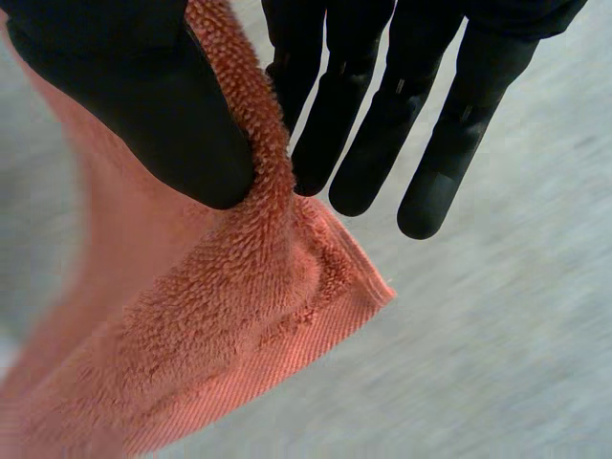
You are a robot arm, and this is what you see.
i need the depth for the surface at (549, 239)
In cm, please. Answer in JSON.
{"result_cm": 56}
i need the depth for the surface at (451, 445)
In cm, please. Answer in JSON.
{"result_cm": 51}
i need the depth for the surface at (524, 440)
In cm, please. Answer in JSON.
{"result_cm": 52}
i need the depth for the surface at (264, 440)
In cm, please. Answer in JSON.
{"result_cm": 49}
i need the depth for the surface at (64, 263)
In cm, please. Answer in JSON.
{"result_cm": 49}
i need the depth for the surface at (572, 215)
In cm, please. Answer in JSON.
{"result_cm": 57}
